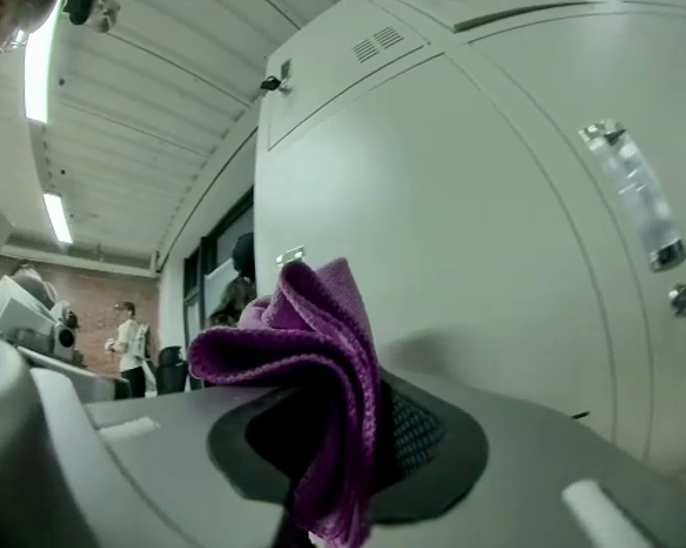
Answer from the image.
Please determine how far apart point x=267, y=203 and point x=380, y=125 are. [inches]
About 6.6in
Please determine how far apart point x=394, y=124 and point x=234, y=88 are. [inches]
About 75.8in
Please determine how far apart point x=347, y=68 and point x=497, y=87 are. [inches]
About 8.0in
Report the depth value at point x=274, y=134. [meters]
About 0.279m
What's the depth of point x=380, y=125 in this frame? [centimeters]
About 16.9cm
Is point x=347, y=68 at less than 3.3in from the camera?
No
